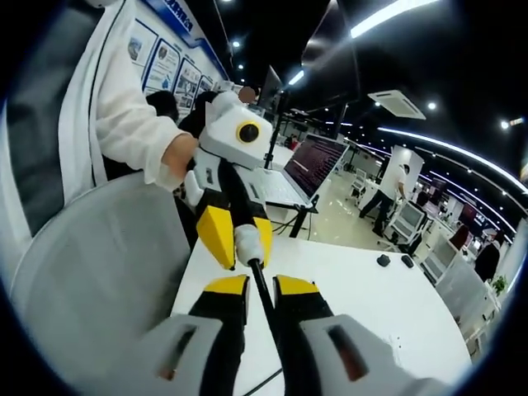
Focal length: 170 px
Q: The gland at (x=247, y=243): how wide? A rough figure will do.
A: ~2 cm
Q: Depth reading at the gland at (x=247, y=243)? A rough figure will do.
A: ~12 cm
